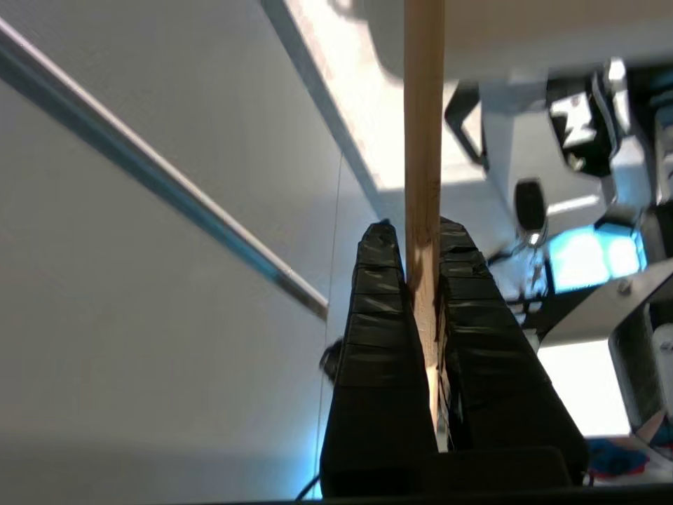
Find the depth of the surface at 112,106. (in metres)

Around 0.370 metres

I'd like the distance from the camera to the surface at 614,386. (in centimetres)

Around 33.0 centimetres

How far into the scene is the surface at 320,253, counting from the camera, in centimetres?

Around 77.2 centimetres

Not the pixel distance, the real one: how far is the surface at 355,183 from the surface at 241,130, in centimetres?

Around 48.0 centimetres

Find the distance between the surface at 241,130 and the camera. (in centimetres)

Around 56.2 centimetres

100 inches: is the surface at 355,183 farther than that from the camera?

No

